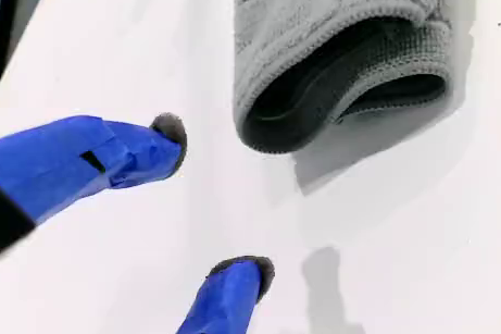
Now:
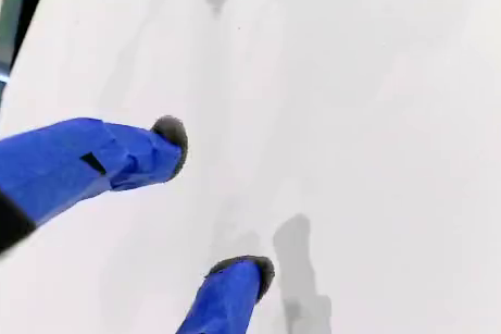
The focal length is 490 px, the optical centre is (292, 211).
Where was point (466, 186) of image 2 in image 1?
[434, 234]
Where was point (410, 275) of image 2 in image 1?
[390, 308]
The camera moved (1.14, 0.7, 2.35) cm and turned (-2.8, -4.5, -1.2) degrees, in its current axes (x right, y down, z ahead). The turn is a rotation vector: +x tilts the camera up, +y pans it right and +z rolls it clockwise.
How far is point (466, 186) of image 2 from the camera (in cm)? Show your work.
In image 1: (434, 234)
Lens distortion: small
With the camera's turn undone = (434, 234) rotated by (2.8, 4.5, 1.2) degrees = (476, 214)
Disparity in y = 214 - 186 = 28 px
Pixels from centre = 214 - 211 = 3 px
Depth = (focal length * move down - pixels from centre * move ahead) / disparity = (490 * 0.7 - 3 * 2.35) / 28 = (343 - 7.05) / 28 = 335.95 / 28 = 12.0 cm
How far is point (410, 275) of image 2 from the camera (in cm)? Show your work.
In image 1: (390, 308)
Lens distortion: small
With the camera's turn undone = (390, 308) rotated by (2.8, 4.5, 1.2) degrees = (428, 287)
Disparity in x = 428 - 410 = 18 px
Pixels from centre = 428 - 292 = 136 px
Depth = (focal length * move right - pixels from centre * move ahead) / disparity = (490 * 1.14 - 136 * 2.35) / 18 = (558.6 - 319.6) / 18 = 239 / 18 = 13.3 cm
